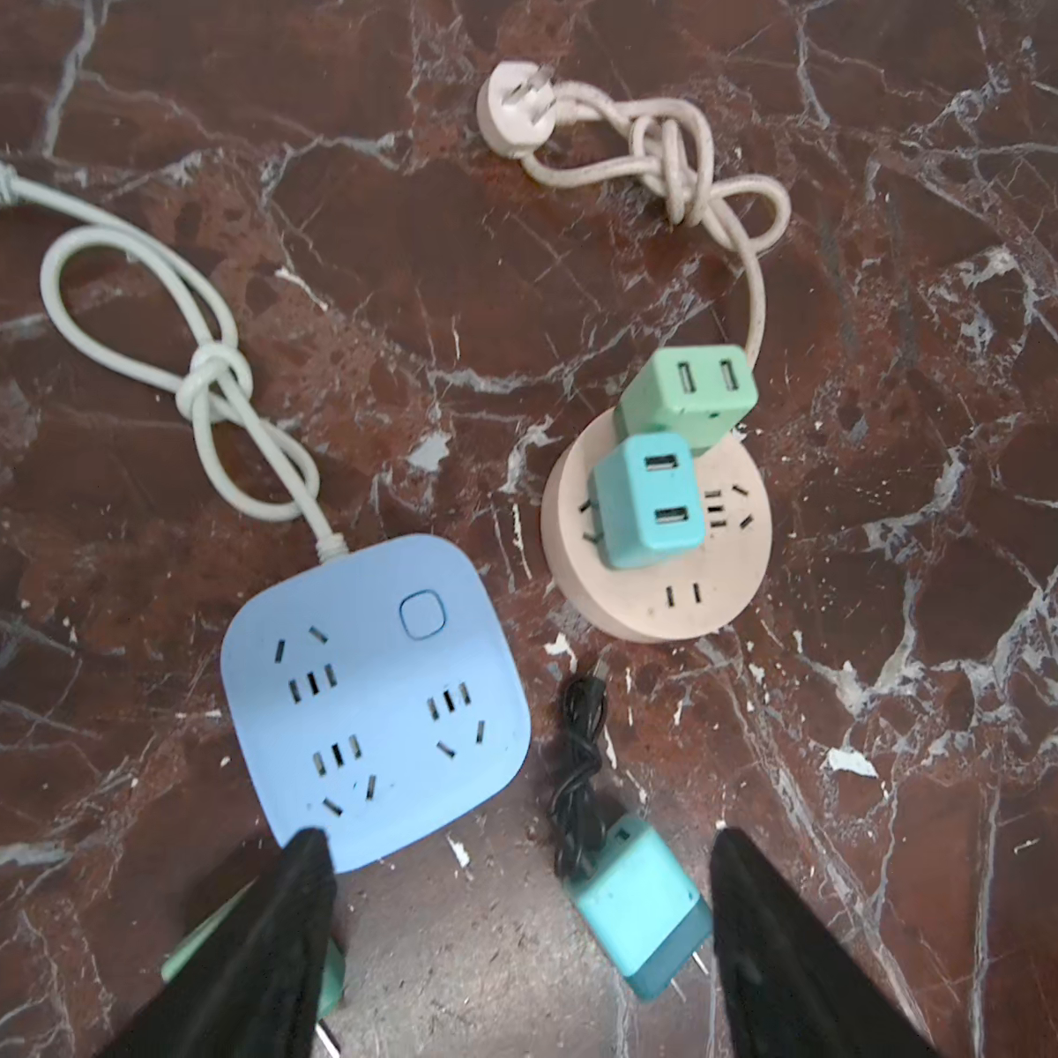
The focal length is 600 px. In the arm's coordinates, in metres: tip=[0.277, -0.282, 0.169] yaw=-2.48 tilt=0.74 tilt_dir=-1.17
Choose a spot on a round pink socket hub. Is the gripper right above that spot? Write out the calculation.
Round pink socket hub: at (681, 596)
Going straight down, the gripper lands at: (438, 769)
Gap right in the picture: about 0.100 m
Gap up in the picture: about 0.062 m
Picture right, in the arm's axes = (cos(yaw), sin(yaw)) = (cos(-2.48), sin(-2.48)) = (-0.789, -0.614)
Picture up, in the arm's axes = (-sin(yaw), cos(yaw)) = (0.614, -0.789)
Move = gap right * picture right + gap up * picture up = 0.100 * (-0.789, -0.614) + 0.062 * (0.614, -0.789) = (-0.041, -0.110) m
Goal = tip + move = (0.277, -0.282) + (-0.041, -0.110) = (0.236, -0.392) m
Length of the move = sqrt((-0.041)^2 + (-0.110)^2) = 0.117 m
Lined up (within 0.02 m)? 0.117 >= 0.02, so no
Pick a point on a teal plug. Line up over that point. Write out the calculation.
Teal plug: at (644, 512)
Going straight down, the gripper lands at: (438, 769)
Gap right in the picture: about 0.064 m
Gap up in the picture: about 0.082 m
Picture right, in the arm's axes = (cos(yaw), sin(yaw)) = (cos(-2.48), sin(-2.48)) = (-0.789, -0.614)
Picture up, in the arm's axes = (-sin(yaw), cos(yaw)) = (0.614, -0.789)
Move = gap right * picture right + gap up * picture up = 0.064 * (-0.789, -0.614) + 0.082 * (0.614, -0.789) = (0.000, -0.104) m
Goal = tip + move = (0.277, -0.282) + (0.000, -0.104) = (0.277, -0.386) m
Length of the move = sqrt(0.000^2 + (-0.104)^2) = 0.104 m
Lined up already (within 0.02 m)? 0.104 >= 0.02, so no
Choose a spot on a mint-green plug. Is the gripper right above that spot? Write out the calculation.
Mint-green plug: at (685, 393)
Going straight down, the gripper lands at: (438, 769)
Gap right in the picture: about 0.081 m
Gap up in the picture: about 0.124 m
Picture right, in the arm's axes = (cos(yaw), sin(yaw)) = (cos(-2.48), sin(-2.48)) = (-0.789, -0.614)
Picture up, in the arm's axes = (-sin(yaw), cos(yaw)) = (0.614, -0.789)
Move = gap right * picture right + gap up * picture up = 0.081 * (-0.789, -0.614) + 0.124 * (0.614, -0.789) = (0.012, -0.148) m
Goal = tip + move = (0.277, -0.282) + (0.012, -0.148) = (0.289, -0.430) m
Length of the move = sqrt(0.012^2 + (-0.148)^2) = 0.148 m
Lined up (within 0.02 m)? 0.148 >= 0.02, so no
